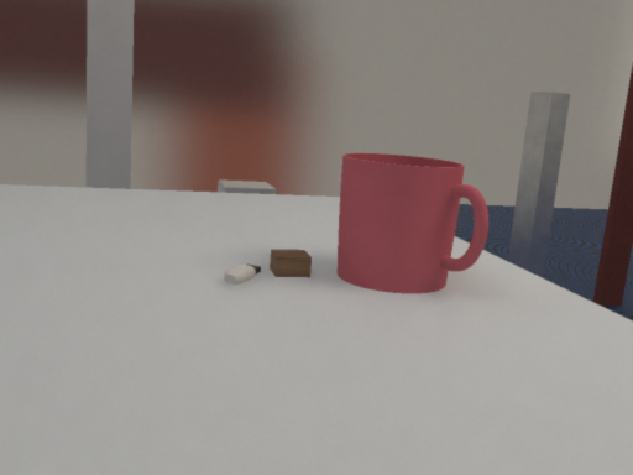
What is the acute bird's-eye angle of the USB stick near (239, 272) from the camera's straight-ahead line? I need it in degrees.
Roughly 21 degrees.
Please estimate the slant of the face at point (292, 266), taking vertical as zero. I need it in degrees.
Roughly 0 degrees.
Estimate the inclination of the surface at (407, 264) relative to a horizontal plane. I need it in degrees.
Roughly 87 degrees.
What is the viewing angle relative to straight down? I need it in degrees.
Roughly 78 degrees.
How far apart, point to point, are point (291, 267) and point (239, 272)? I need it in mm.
Roughly 48 millimeters.
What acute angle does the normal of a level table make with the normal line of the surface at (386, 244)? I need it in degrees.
Roughly 87 degrees.
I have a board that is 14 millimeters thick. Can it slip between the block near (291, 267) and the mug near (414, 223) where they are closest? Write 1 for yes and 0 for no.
1
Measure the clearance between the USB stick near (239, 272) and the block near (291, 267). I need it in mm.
Roughly 11 millimeters.
